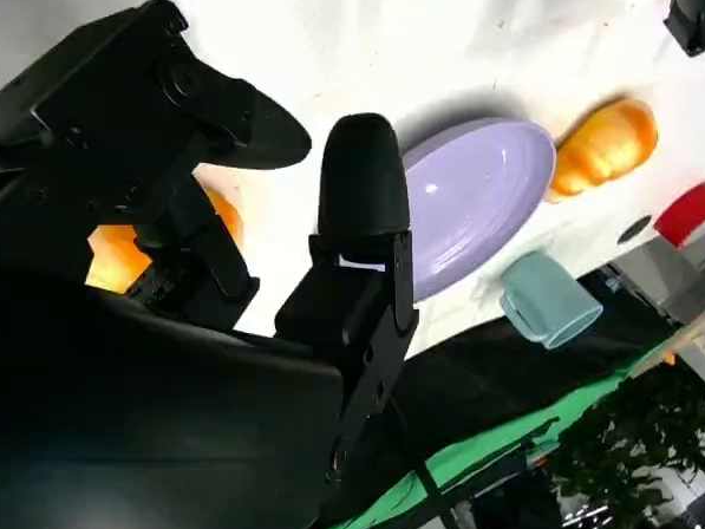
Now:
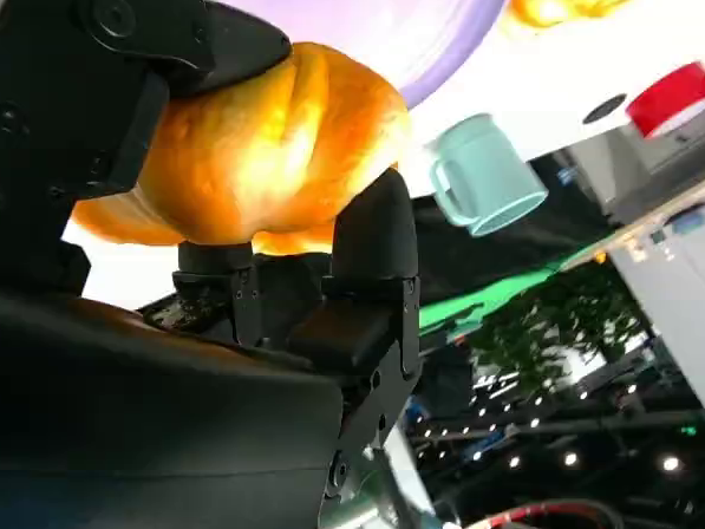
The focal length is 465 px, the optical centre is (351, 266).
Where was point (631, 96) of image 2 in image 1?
[655, 215]
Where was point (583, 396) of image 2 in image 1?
[698, 528]
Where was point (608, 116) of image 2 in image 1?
[639, 234]
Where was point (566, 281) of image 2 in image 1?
[640, 390]
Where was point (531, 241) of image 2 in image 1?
[596, 350]
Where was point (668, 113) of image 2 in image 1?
[694, 224]
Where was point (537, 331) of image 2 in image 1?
[621, 449]
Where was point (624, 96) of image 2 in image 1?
[649, 217]
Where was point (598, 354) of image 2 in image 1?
[699, 472]
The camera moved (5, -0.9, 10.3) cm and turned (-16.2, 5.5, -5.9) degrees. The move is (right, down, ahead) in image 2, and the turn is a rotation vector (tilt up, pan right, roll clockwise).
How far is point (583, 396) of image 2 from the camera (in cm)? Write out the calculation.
In image 1: (698, 528)
Lens distortion: small
Without the rotation = (698, 528) rotated by (16.2, -5.5, 5.9) degrees = (583, 391)
Parallax in y = 391 - 396 = -5 px, too small to triangulate
Estimated depth ~ 411.7 cm
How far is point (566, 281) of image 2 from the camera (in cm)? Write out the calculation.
In image 1: (640, 390)
Lens distortion: small
Without the rotation = (640, 390) rotated by (16.2, -5.5, 5.9) degrees = (565, 277)
Parallax in y = 277 - 281 = -4 px, too small to triangulate
Estimated depth ~ 411.9 cm
